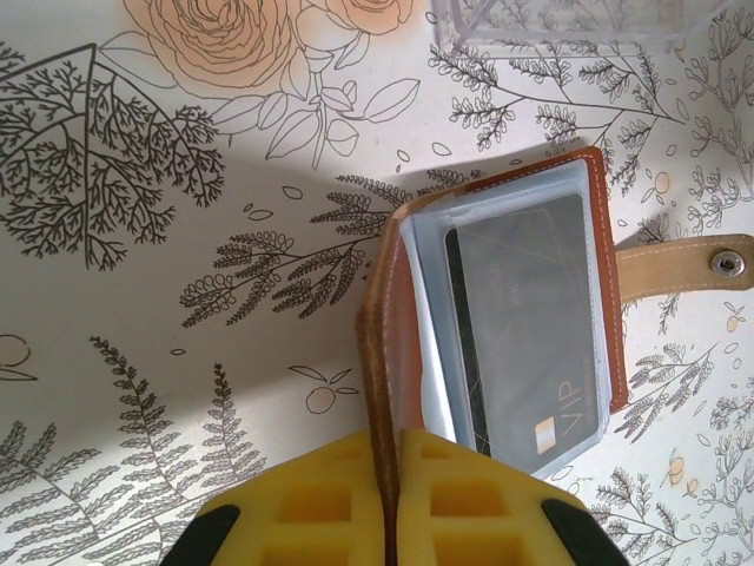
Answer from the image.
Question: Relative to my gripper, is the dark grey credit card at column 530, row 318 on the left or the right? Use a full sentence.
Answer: The lateral correction needed for the dark grey credit card at column 530, row 318 is to the right.

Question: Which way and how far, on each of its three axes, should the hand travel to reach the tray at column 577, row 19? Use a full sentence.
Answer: Along the gripper's own axes, the tray at column 577, row 19 is offset from the fingertips by 64mm right, 85mm up and 107mm forward.

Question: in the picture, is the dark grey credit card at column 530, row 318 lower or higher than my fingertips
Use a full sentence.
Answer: In the picture, the dark grey credit card at column 530, row 318 appears higher than the fingertips.

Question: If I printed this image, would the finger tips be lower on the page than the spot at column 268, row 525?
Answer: No.

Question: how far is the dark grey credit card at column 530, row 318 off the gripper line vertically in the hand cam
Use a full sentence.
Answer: Looking through the wrist camera, the vertical separation between the gripper's forward line and the dark grey credit card at column 530, row 318 is 2mm up.

